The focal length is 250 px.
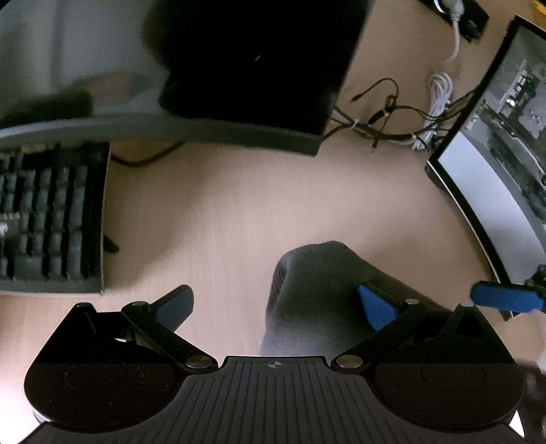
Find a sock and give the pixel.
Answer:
(317, 301)

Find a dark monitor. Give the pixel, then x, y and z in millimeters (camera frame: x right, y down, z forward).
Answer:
(191, 68), at (-47, -93, 126)

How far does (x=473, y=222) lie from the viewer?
0.336 m

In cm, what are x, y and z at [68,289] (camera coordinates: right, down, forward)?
(-14.1, 4.4, 13.3)

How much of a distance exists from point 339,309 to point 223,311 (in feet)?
0.299

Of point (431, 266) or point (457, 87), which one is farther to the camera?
point (457, 87)

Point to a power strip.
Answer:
[474, 23]

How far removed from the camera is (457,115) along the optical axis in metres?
0.368

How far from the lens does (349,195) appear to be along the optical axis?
1.005 feet

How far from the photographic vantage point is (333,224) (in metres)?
0.269

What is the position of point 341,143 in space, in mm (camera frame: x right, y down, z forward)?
(112, -129, 377)

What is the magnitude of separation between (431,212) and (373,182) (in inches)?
4.54

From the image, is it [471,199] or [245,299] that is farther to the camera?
[471,199]

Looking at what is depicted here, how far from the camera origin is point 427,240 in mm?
303

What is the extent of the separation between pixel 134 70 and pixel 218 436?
0.565 ft

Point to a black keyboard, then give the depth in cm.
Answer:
(51, 218), 13.8 cm

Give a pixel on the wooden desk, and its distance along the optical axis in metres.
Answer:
[238,212], 0.242 metres

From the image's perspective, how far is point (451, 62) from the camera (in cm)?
31.0

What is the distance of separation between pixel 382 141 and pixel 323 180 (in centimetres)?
22.4

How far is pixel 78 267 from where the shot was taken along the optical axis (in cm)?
13.7

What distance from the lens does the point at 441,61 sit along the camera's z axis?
1.018 ft

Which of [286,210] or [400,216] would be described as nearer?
[286,210]
